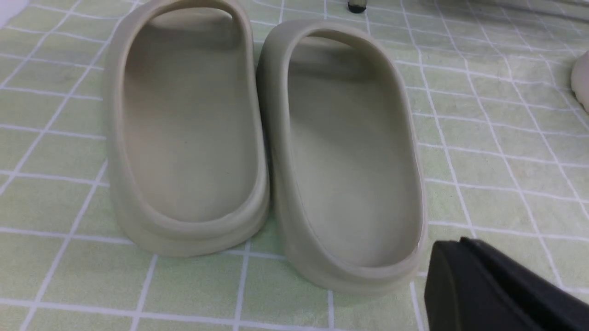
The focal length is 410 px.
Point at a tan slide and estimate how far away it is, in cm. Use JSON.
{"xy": [349, 156], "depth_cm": 27.9}
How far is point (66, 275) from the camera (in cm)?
21.4
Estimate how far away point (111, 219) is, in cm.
24.2
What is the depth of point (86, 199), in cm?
24.8
